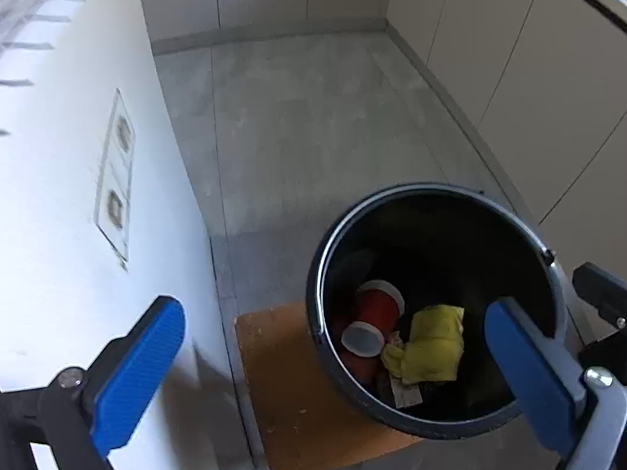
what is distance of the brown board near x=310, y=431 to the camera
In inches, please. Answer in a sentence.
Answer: The z-distance from the camera to the brown board near x=310, y=431 is 16.1 in.
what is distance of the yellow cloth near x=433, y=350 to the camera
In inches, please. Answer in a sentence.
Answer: The z-distance from the camera to the yellow cloth near x=433, y=350 is 15.8 in.
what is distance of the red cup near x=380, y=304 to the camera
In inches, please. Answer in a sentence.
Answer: The z-distance from the camera to the red cup near x=380, y=304 is 16.7 in.
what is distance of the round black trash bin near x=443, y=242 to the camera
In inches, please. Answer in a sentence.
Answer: The z-distance from the camera to the round black trash bin near x=443, y=242 is 15.8 in.
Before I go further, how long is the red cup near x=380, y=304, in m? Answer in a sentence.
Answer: In the real world, the longest dimension of the red cup near x=380, y=304 is about 0.097 m.
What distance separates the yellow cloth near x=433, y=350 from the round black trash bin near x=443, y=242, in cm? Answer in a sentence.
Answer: The real-world distance between the yellow cloth near x=433, y=350 and the round black trash bin near x=443, y=242 is approximately 13.4 cm.
